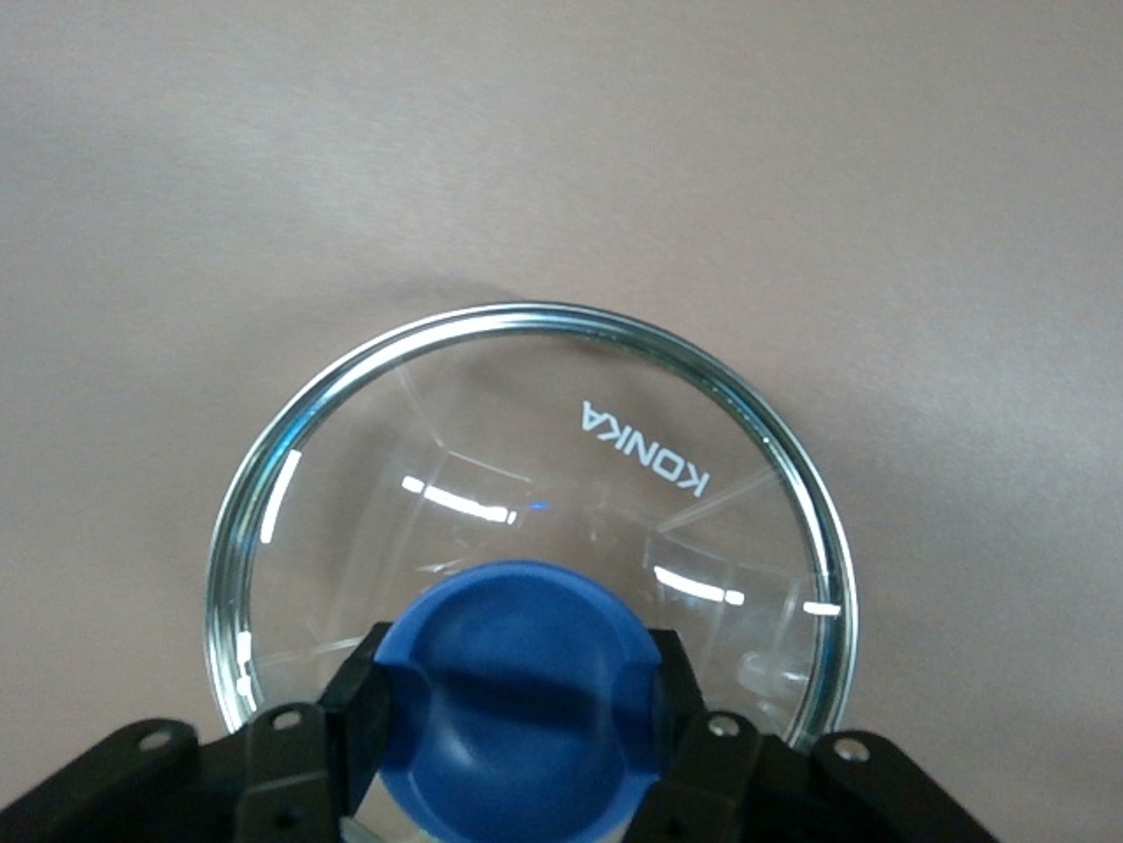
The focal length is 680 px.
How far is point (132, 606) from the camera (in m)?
0.24
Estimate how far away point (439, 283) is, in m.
0.22
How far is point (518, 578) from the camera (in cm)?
14.4
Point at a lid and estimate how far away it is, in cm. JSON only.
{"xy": [571, 438], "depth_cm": 21.9}
